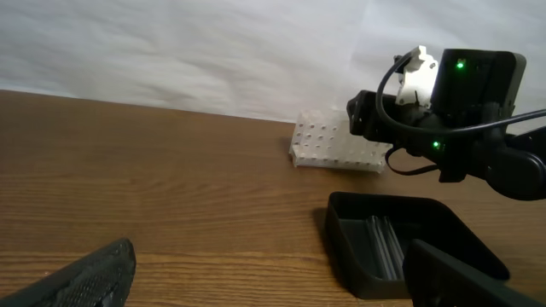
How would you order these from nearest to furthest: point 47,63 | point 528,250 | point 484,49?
point 528,250 < point 47,63 < point 484,49

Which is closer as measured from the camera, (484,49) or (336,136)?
(336,136)

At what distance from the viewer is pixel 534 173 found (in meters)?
0.233

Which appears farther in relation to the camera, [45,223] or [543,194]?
[45,223]

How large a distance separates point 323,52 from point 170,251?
19.19 inches

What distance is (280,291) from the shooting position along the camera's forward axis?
285 millimetres

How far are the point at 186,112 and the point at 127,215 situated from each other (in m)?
0.329

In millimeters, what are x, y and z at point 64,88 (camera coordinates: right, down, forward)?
(-409, -133, 554)

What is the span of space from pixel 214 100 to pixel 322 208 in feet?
1.128

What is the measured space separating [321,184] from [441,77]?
23.6cm

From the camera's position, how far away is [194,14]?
1.691 ft

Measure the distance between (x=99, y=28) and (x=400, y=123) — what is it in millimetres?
541

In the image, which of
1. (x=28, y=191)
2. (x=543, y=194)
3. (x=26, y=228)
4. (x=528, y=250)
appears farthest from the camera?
(x=528, y=250)

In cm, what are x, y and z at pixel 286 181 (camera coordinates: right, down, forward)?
(3.2, 4.5, 45.8)

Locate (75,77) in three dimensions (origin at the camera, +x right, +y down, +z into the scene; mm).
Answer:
(-381, -153, 545)

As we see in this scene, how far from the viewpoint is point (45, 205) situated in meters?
0.321

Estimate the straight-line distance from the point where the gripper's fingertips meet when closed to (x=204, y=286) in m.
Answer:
0.212

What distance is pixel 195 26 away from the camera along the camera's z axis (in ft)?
1.727

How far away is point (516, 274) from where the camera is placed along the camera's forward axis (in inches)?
14.47

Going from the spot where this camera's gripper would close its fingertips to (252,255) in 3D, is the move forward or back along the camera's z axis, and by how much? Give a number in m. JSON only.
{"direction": "forward", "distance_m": 0.221}

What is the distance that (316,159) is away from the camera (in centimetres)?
50.7

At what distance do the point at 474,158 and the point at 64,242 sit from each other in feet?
1.422

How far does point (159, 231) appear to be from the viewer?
322mm

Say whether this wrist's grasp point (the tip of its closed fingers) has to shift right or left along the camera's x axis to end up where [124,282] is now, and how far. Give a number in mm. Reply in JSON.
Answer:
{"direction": "left", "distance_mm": 49}

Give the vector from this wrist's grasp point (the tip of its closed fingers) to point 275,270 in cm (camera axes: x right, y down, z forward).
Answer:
(0.9, 9.3, 20.9)

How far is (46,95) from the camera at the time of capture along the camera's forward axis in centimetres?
55.5

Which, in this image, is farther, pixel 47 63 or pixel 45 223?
pixel 47 63
